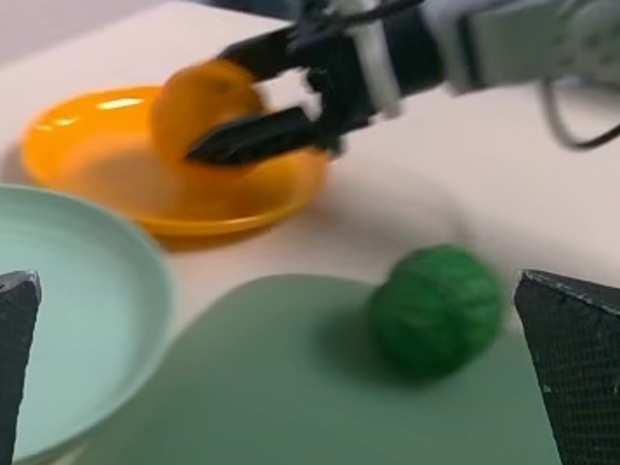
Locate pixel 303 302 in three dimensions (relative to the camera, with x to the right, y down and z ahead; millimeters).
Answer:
(-4, 35, 345)

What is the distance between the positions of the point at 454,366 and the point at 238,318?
100 millimetres

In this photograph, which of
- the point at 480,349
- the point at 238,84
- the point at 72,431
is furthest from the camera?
the point at 238,84

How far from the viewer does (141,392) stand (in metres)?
0.278

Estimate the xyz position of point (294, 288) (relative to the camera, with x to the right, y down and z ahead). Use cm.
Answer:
(-0.9, 2.9, 35.4)

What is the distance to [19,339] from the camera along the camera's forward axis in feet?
0.297

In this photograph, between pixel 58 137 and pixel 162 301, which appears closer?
pixel 162 301

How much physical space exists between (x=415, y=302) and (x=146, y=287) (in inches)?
5.00

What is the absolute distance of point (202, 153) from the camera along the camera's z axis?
1.286 ft

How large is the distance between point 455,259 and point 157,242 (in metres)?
0.165

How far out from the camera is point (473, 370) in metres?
0.316

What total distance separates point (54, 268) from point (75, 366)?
77 millimetres

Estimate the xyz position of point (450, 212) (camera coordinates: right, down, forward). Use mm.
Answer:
(86, -12, 442)

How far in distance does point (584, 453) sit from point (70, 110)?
1.461 feet

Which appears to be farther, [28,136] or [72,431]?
[28,136]

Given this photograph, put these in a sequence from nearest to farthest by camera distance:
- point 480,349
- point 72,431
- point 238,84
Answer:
point 72,431 < point 480,349 < point 238,84

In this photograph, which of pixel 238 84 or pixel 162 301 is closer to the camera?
pixel 162 301

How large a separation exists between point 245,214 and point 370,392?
14.9 cm

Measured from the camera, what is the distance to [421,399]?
29.7 centimetres

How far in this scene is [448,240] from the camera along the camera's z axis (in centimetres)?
41.2

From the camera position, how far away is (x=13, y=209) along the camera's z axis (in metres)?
0.360

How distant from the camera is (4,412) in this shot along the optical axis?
0.273 feet

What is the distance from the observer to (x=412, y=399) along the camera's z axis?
297mm
